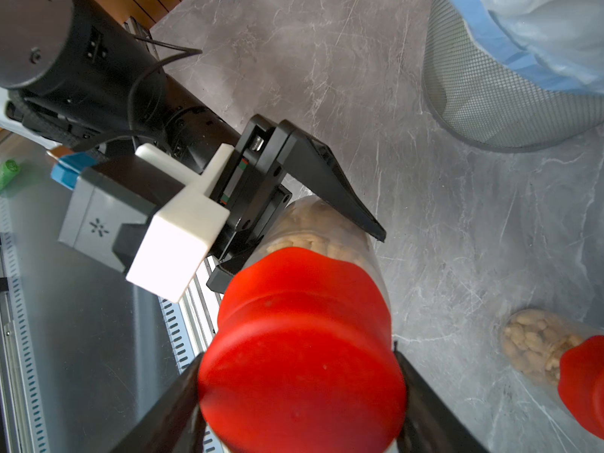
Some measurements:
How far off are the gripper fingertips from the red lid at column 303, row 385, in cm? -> about 3.0 centimeters
